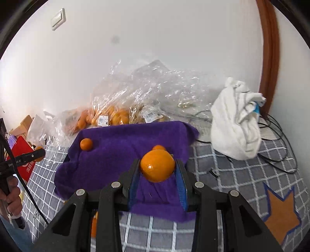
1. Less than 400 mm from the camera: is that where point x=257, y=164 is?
yes
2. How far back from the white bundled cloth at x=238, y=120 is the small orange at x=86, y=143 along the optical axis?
~89 mm
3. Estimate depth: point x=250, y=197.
~151 mm
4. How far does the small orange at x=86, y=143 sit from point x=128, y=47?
~337 mm
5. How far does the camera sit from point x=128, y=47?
~317 mm
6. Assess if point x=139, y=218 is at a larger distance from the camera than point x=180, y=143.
no
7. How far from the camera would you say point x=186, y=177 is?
~86 mm
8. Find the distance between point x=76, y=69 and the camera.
~359 mm
